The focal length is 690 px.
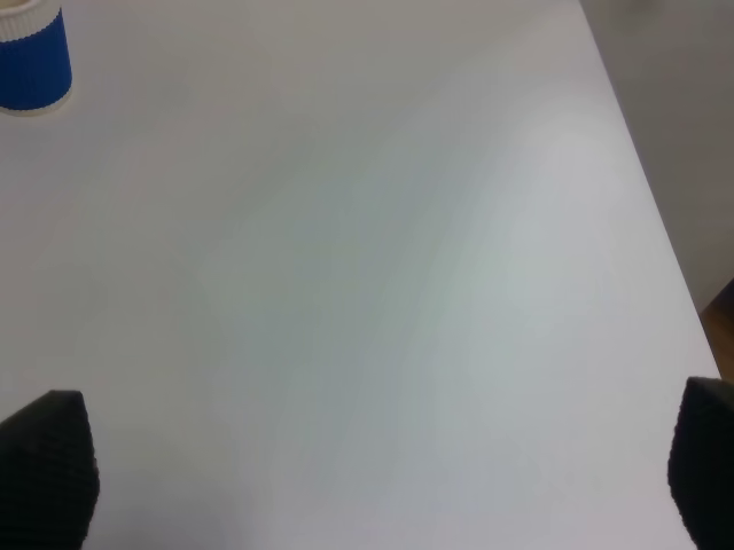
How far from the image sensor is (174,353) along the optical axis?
34.2 centimetres

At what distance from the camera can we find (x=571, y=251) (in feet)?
1.423

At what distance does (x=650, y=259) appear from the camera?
441 millimetres

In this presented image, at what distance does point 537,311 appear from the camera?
0.401 m

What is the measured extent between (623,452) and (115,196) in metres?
0.307

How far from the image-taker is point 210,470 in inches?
12.29

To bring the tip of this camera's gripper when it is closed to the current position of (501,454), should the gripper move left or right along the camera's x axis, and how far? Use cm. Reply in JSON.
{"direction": "right", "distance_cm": 6.3}

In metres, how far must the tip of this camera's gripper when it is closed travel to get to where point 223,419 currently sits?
0.222

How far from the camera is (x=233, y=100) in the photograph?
1.511ft

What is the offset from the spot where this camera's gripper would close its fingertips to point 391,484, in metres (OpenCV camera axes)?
(0.008, 0.065, 0.205)

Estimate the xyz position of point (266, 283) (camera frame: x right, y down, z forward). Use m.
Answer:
(-0.053, 0.002, 0.377)

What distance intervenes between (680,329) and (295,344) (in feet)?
0.752

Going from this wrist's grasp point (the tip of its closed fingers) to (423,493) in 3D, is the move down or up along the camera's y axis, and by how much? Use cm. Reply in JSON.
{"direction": "down", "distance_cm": 6.9}

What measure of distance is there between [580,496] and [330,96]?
0.992 ft

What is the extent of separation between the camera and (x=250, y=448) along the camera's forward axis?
32.1 centimetres

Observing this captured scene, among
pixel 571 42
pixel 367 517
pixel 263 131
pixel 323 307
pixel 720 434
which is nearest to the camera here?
pixel 720 434

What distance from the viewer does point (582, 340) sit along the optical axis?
0.394 metres

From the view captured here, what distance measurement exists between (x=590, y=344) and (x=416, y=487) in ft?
0.452

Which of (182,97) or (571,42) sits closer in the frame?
(182,97)

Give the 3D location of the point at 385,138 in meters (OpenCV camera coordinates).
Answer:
(0.015, -0.096, 0.467)

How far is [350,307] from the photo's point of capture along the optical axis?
0.379 metres

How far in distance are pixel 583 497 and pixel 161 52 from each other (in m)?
0.385

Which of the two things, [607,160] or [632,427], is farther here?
[607,160]

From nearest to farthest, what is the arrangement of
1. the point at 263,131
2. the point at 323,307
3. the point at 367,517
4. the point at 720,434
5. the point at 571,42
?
the point at 720,434 → the point at 367,517 → the point at 323,307 → the point at 263,131 → the point at 571,42

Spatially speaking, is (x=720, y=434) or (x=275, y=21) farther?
(x=275, y=21)

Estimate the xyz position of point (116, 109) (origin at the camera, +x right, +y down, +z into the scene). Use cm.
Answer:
(-15.5, -10.6, 43.6)

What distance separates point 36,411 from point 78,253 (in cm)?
28.1
